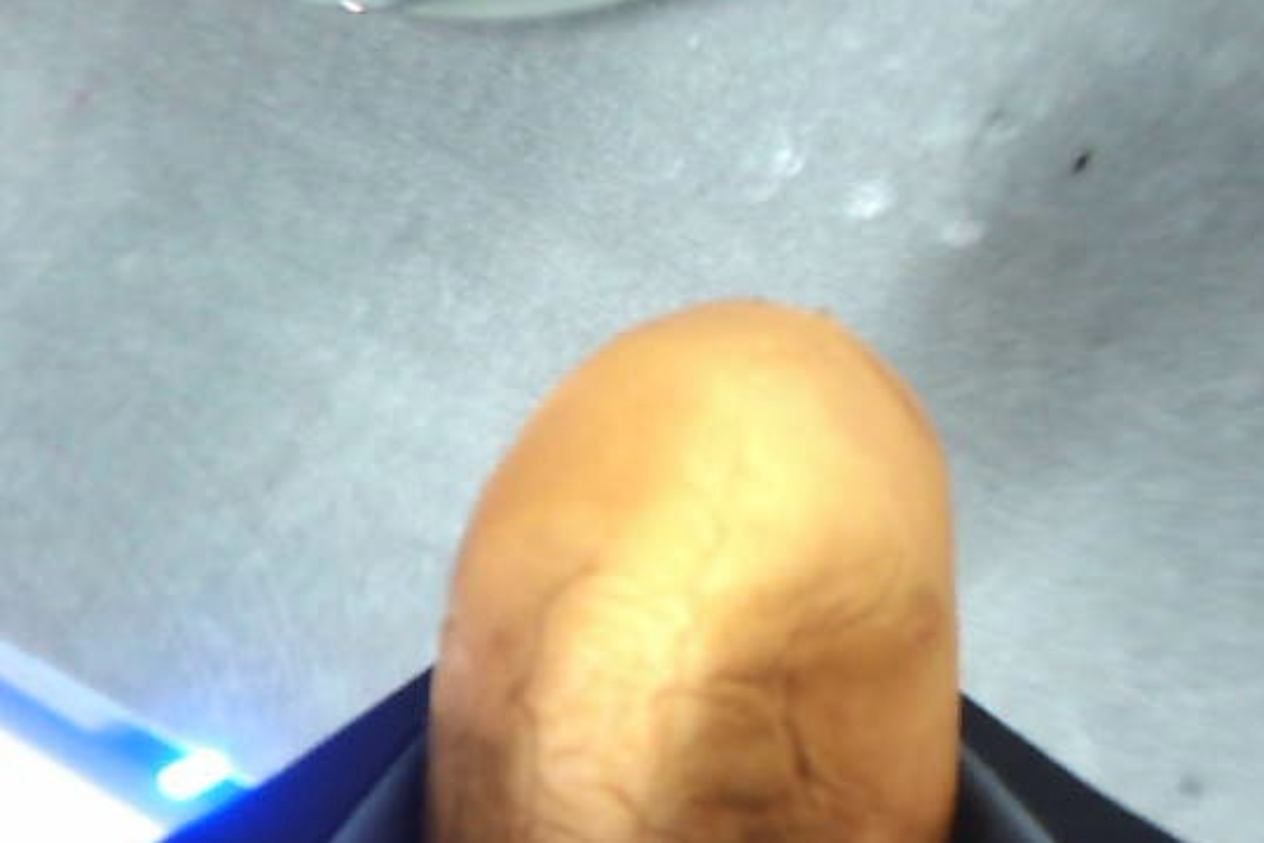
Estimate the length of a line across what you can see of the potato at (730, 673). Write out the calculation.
Actual size ~ 5.0 cm
Edge pixels: (434, 673), (956, 673)
Apparent size = 956 - 434 = 522 px
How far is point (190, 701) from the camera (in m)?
0.298
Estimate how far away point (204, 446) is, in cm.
29.2
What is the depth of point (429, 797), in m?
0.103
